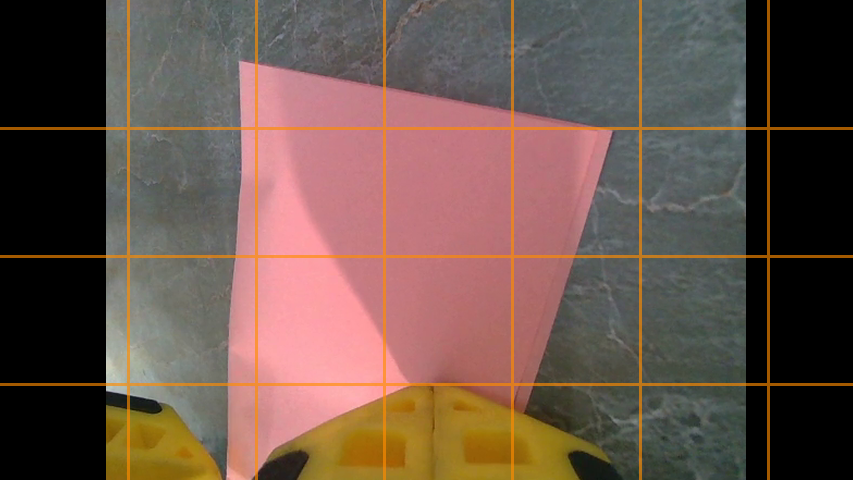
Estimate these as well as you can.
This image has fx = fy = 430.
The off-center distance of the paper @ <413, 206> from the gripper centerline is 0.6 centimeters left.
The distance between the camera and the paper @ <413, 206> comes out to 9.1 centimeters.
